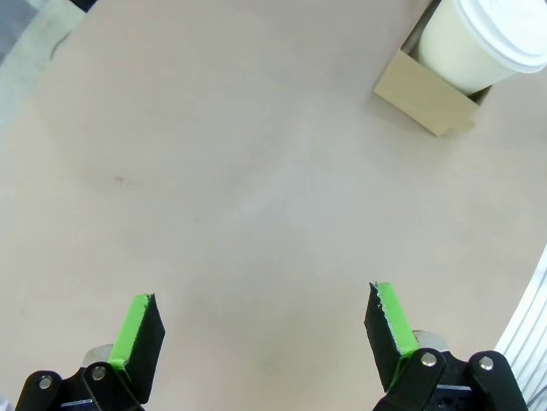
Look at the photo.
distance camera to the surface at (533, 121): 35.5 centimeters
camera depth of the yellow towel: no yellow towel in this image
